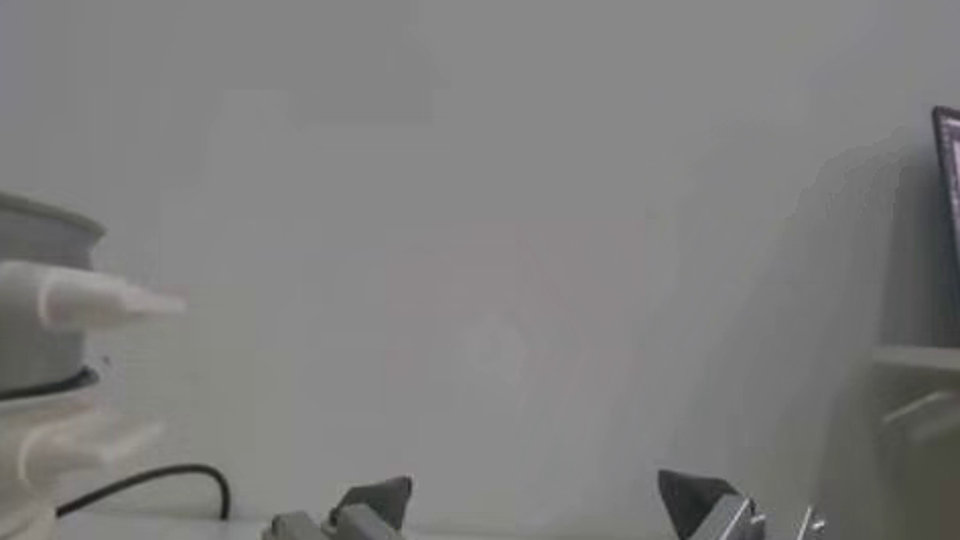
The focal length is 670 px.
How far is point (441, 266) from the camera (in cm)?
62.8
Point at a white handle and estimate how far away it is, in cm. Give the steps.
Pixel: (65, 301)
Endpoints: (79, 330), (88, 270)
Size in pixels = sqrt((88 - 79)^2 + (330 - 270)^2) = 61 px
Physical size ≈ 2.4 cm
Depth = focal length * physical size / size in pixels = 670 * 2.4 / 61 = 26.4 cm
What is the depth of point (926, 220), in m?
0.742
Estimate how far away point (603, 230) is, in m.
0.659
